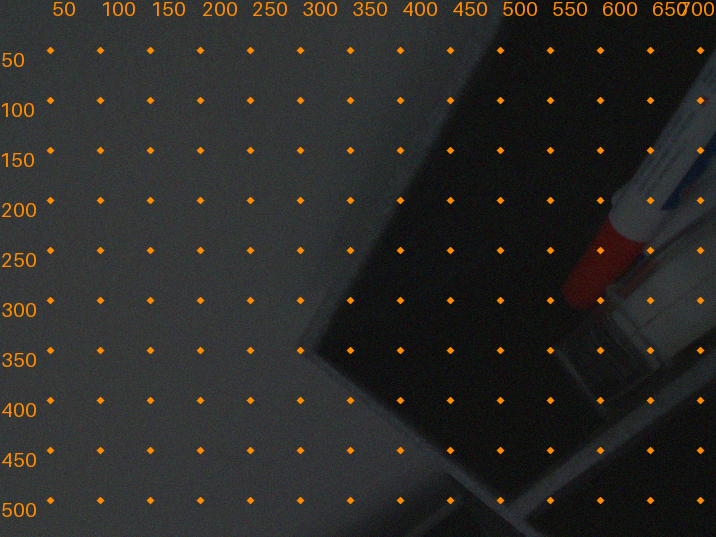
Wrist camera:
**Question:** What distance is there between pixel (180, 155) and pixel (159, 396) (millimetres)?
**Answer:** 108 mm

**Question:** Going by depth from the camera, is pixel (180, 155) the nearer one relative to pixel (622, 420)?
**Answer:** Yep

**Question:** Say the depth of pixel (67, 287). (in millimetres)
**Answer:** 153 mm

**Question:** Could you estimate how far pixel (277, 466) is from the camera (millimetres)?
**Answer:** 393 mm

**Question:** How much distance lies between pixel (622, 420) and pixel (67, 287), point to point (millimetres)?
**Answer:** 122 mm

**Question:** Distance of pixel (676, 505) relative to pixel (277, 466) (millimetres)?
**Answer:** 222 mm

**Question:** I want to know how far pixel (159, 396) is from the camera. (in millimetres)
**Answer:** 225 mm

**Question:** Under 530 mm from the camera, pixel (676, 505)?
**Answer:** Yep

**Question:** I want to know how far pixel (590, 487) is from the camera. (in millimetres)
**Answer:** 214 mm

